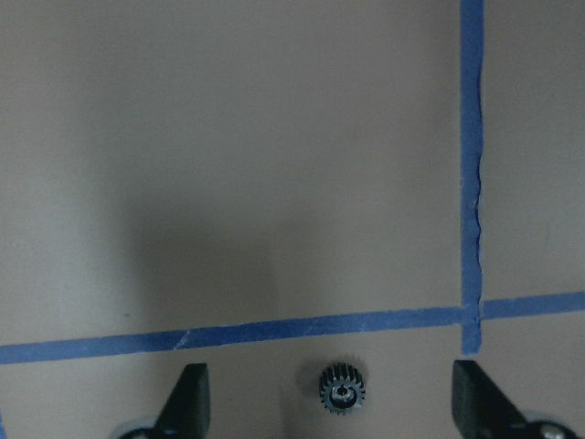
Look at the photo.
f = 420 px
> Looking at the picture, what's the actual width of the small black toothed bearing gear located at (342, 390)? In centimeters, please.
Maybe 2.2 cm.
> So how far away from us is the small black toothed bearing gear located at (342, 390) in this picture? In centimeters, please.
20.8 cm.
